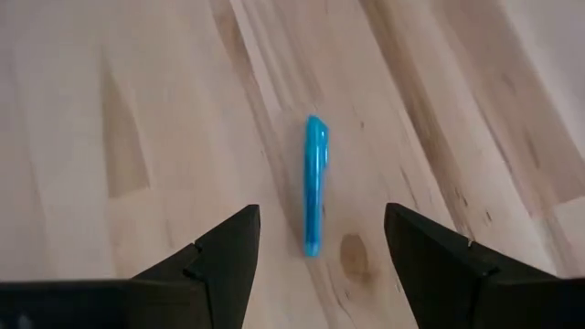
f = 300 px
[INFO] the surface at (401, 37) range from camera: 20.5 cm.
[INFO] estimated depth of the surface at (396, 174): 19.1 cm.
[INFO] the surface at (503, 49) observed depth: 19.7 cm.
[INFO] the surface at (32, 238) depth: 20.9 cm.
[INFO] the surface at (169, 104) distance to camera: 21.5 cm.
